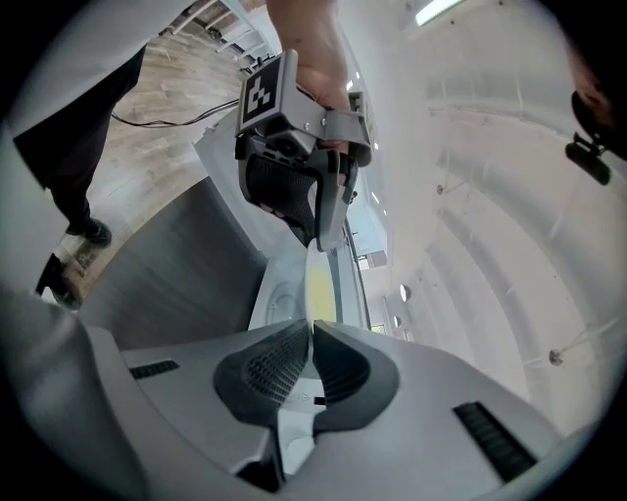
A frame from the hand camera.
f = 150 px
Prompt: Tell me which of the point at 423,163 and the point at 217,321 is more distant from the lens.
Response: point at 423,163

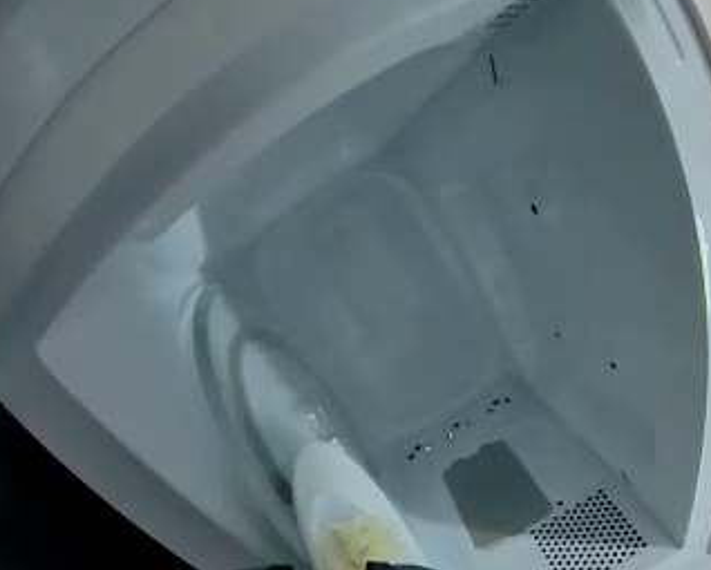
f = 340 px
Prompt: Tell me which of the point at 495,191 and the point at 416,311 is more distant from the lens.
Response: point at 416,311

